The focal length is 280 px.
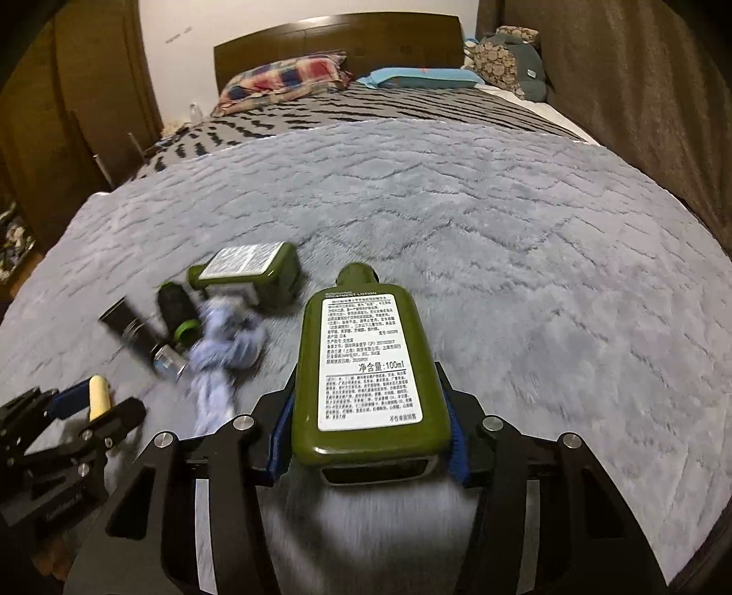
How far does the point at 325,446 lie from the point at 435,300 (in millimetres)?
106

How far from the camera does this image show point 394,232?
0.669 ft

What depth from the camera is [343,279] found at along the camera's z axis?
0.14 m

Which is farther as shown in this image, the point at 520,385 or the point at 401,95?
the point at 401,95

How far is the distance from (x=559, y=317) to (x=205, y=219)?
13.09 inches

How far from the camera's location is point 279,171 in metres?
0.32

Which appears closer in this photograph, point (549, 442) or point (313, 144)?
point (549, 442)

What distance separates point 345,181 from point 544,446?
27.8cm

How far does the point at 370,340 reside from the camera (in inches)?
3.87

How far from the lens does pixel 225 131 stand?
30.78 inches

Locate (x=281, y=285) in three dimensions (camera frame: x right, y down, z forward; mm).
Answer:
(-48, -9, 155)

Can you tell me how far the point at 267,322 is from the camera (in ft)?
0.52

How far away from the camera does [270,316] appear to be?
0.529 feet

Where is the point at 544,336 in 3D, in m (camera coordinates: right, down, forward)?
(0.095, 0.019, 0.128)

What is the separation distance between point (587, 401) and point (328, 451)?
0.12 metres

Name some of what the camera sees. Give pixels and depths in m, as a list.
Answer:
- green lotion bottle (366, 366): 0.090 m

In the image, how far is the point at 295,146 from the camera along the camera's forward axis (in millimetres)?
392

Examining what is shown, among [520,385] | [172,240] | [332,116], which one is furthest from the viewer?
[332,116]
